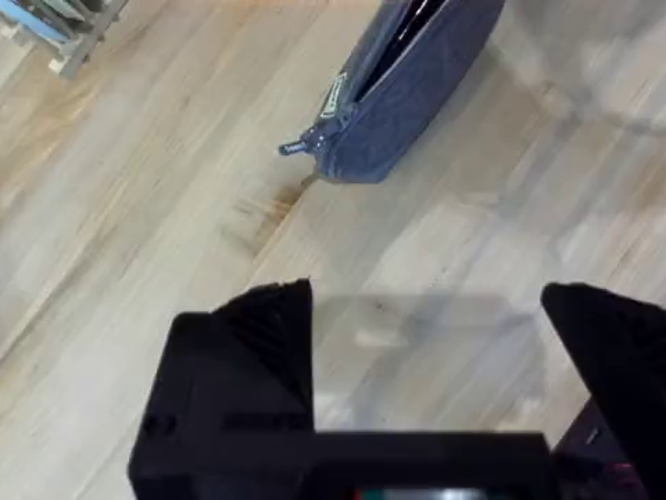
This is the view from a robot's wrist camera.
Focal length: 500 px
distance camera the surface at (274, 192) 45.5 centimeters.
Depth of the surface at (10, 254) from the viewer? 46.9 centimeters.
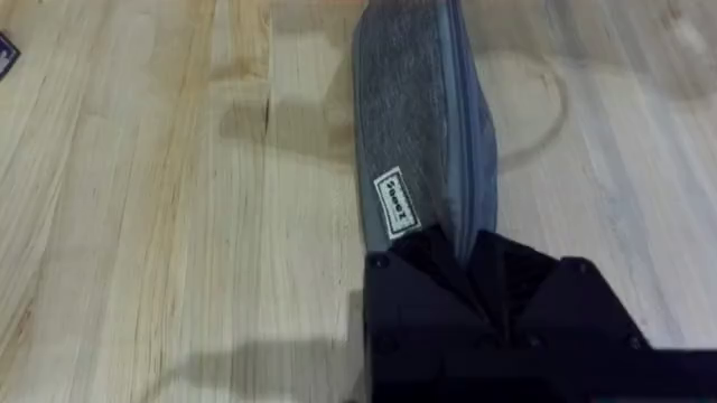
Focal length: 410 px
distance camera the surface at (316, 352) 23.6 centimeters.
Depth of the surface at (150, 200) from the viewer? 27.2 centimeters.
